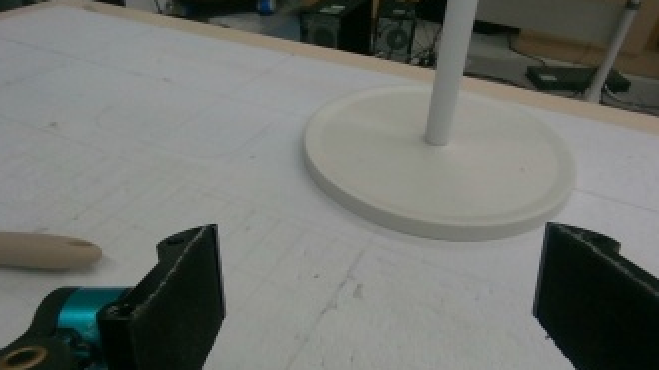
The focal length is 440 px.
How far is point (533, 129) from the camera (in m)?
0.36
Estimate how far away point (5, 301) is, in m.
0.23
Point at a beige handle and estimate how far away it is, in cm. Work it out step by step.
Location: (21, 249)
Opposite edges: (4, 265), (6, 232)
Size in pixels = √((6 - 4)² + (265 - 232)²) = 33 px
True size ≈ 1.9 cm
Depth = focal length · true size / size in pixels = 440 · 1.9 / 33 = 25.3 cm
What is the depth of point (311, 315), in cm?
22.8
